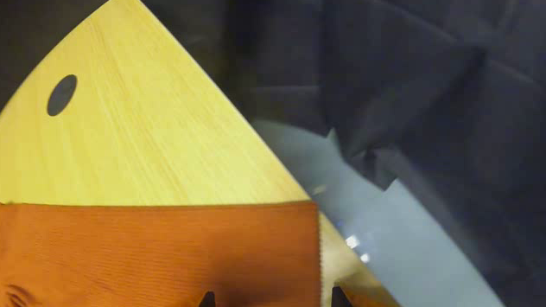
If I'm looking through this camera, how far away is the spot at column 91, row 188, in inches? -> 7.3 in
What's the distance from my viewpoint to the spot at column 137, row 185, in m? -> 0.176 m
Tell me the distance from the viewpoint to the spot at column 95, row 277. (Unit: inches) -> 6.3 in
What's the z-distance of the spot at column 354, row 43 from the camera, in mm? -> 493 mm
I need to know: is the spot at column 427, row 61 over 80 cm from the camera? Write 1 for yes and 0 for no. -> 0
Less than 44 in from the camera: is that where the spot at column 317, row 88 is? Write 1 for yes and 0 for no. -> 1
